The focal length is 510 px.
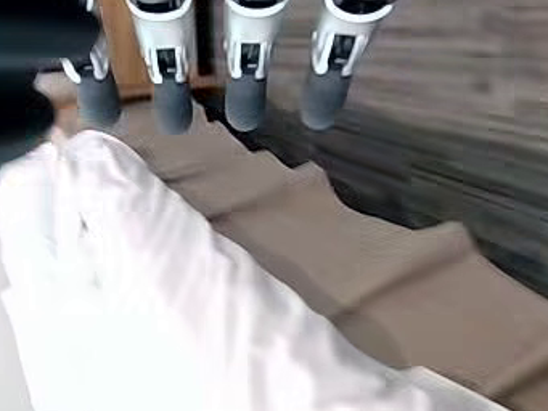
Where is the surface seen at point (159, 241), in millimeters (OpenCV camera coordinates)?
(-138, 44, 602)

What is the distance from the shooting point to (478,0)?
0.82 metres

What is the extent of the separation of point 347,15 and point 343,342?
360 mm

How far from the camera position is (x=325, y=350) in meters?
0.43

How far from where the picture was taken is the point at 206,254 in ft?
1.81

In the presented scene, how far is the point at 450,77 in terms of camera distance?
35.31 inches

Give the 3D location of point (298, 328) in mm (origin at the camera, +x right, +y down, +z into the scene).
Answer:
(20, 107, 450)

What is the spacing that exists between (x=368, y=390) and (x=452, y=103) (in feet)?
2.09

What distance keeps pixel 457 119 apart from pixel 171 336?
0.63 meters

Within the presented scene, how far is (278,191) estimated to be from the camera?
92.8 cm

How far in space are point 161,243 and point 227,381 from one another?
0.20m

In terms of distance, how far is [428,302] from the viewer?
595 millimetres

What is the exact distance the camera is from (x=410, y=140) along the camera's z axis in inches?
39.31

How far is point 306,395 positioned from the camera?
405 mm

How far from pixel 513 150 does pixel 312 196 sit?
1.004 feet

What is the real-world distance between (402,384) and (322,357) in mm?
61

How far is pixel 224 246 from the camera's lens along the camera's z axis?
55.8cm

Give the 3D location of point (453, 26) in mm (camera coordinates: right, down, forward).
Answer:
(276, -281, 869)
